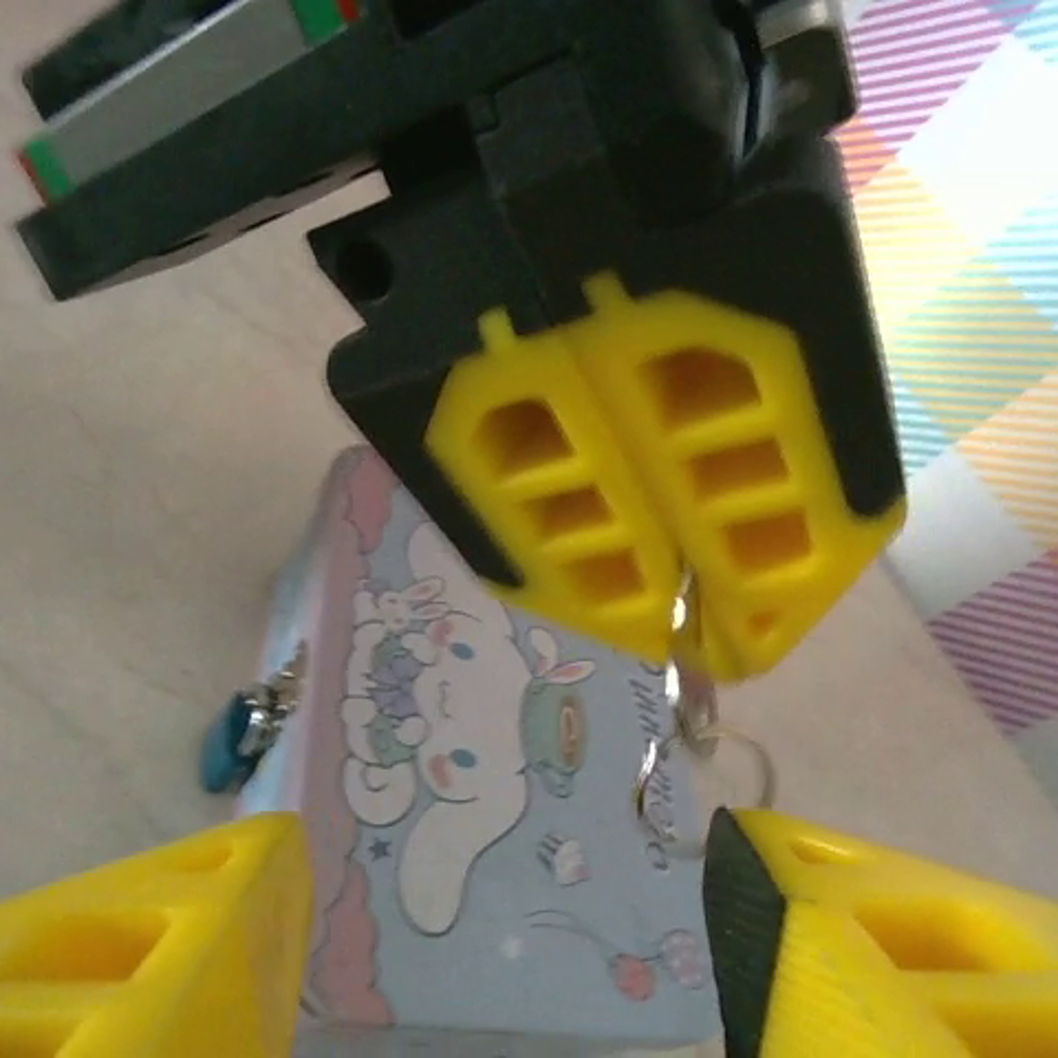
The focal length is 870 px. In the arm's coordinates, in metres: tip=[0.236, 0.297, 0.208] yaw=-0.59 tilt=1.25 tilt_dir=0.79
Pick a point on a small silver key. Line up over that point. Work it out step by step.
Small silver key: at (679, 673)
Where the gripper would land: below the picture
Gap right in the picture ≈ 0.020 m
Gap up in the picture ≈ 0.024 m
Picture right, in the arm's axes = (cos(yaw), sin(yaw)) = (cos(-0.59), sin(-0.59)) = (0.831, -0.556)
Picture up, in the arm's axes = (-sin(yaw), cos(yaw)) = (0.556, 0.831)
Move = gap right * picture right + gap up * picture up = 0.020 * (0.831, -0.556) + 0.024 * (0.556, 0.831) = (0.030, 0.009) m
Target = tip + move = (0.236, 0.297) + (0.030, 0.009) = (0.266, 0.306) m
Length of the move = sqrt(0.030^2 + 0.009^2) = 0.031 m
Lined up to begin with (within 0.02 m)? 0.031 >= 0.02, so no
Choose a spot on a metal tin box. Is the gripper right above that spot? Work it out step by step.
Metal tin box: at (461, 895)
Where the gripper would land: below the picture
Gap right in the picture ≈ 0.055 m
Gap up in the picture ≈ 0.043 m
Picture right, in the arm's axes = (cos(yaw), sin(yaw)) = (cos(-0.59), sin(-0.59)) = (0.831, -0.556)
Picture up, in the arm's axes = (-sin(yaw), cos(yaw)) = (0.556, 0.831)
Move = gap right * picture right + gap up * picture up = 0.055 * (0.831, -0.556) + 0.043 * (0.556, 0.831) = (0.070, 0.005) m
Target = tip + move = (0.236, 0.297) + (0.070, 0.005) = (0.306, 0.302) m
Length of the move = sqrt(0.070^2 + 0.005^2) = 0.070 m
Lined up (within 0.02 m)? 0.070 >= 0.02, so no
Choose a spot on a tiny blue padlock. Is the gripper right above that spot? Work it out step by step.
Tiny blue padlock: at (234, 739)
Where the gripper would land: below the picture
Gap right in the picture ≈ -0.001 m
Gap up in the picture ≈ 0.095 m
Picture right, in the arm's axes = (cos(yaw), sin(yaw)) = (cos(-0.59), sin(-0.59)) = (0.831, -0.556)
Picture up, in the arm's axes = (-sin(yaw), cos(yaw)) = (0.556, 0.831)
Move = gap right * picture right + gap up * picture up = -0.001 * (0.831, -0.556) + 0.095 * (0.556, 0.831) = (0.052, 0.080) m
Target = tip + move = (0.236, 0.297) + (0.052, 0.080) = (0.288, 0.377) m
Length of the move = sqrt(0.052^2 + 0.080^2) = 0.095 m
Lined up (within 0.02 m)? 0.095 >= 0.02, so no
